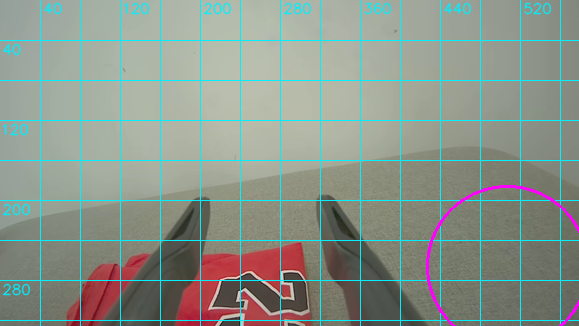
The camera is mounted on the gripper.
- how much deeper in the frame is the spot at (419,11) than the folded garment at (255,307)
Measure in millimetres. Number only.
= 366
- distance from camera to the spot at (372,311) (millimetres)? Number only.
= 64
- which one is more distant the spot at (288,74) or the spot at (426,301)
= spot at (288,74)
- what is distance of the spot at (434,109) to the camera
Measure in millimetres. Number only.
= 617
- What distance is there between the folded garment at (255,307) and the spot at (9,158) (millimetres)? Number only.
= 859
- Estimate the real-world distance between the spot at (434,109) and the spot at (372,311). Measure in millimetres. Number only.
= 645
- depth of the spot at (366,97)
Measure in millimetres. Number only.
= 608
